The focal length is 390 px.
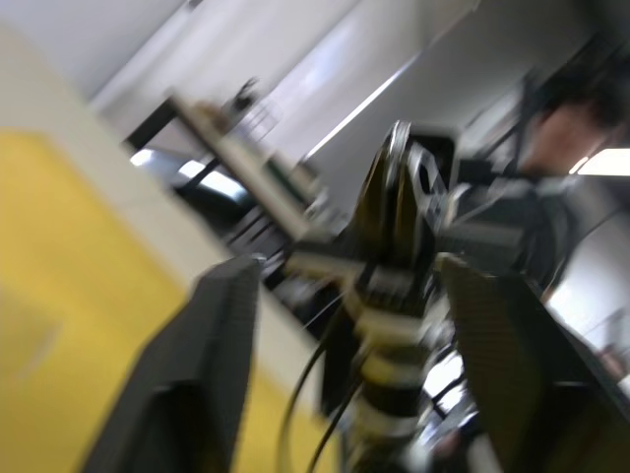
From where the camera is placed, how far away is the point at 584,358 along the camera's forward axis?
6.2cm

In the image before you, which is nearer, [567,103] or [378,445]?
[378,445]

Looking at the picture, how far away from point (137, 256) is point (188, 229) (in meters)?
0.22

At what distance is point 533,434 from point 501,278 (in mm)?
28

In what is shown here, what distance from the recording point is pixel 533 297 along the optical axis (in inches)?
2.87

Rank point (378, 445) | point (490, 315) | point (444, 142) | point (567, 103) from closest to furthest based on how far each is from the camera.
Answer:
point (490, 315) → point (444, 142) → point (378, 445) → point (567, 103)

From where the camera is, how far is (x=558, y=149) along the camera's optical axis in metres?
0.89

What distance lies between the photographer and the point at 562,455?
64 mm

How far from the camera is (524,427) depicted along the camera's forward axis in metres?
0.07

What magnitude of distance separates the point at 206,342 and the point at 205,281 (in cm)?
1.9

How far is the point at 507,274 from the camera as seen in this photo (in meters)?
0.08

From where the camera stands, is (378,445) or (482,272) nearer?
(482,272)

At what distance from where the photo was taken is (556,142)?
2.908 feet

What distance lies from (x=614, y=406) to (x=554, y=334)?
0.043 feet

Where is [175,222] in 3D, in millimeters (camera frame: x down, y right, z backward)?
(-23, -236, -647)

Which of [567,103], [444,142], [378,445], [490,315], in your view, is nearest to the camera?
[490,315]

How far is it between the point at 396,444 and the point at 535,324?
235 mm

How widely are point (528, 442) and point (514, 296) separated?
0.03 m

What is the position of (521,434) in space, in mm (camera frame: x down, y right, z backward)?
(34, 35, -65)

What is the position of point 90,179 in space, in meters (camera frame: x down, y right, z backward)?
(-0.077, -0.310, -0.524)

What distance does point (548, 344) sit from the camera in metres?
0.07

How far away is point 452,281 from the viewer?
0.312 ft
